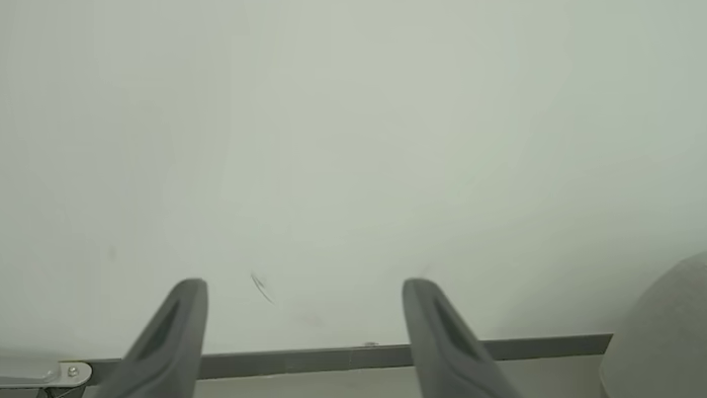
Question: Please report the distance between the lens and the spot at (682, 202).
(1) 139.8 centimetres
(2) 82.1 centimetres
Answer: 2

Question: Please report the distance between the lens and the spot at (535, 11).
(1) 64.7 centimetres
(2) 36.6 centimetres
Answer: 1

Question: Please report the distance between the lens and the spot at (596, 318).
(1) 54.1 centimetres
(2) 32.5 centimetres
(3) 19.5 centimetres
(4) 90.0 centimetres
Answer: 4

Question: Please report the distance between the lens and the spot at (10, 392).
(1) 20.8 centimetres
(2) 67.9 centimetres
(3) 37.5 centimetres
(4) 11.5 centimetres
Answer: 2

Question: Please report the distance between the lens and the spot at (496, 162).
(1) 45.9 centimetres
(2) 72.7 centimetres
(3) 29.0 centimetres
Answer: 2

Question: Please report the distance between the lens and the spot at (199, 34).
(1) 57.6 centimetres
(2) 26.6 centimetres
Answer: 1

